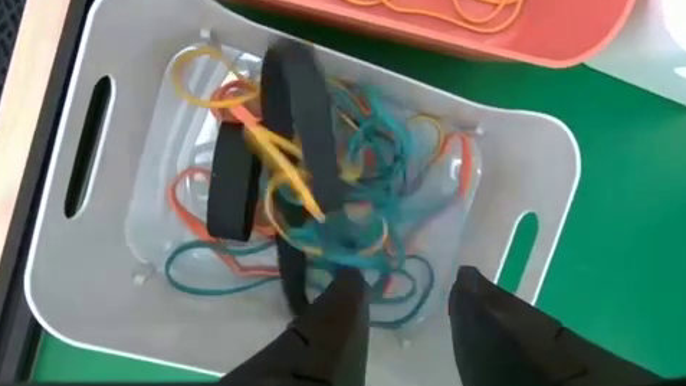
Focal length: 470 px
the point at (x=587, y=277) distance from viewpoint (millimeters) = 287
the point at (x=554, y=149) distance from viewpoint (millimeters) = 201
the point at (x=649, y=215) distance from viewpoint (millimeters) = 288
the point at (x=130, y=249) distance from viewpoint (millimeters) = 233
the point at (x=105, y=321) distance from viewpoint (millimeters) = 201
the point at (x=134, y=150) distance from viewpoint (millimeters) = 231
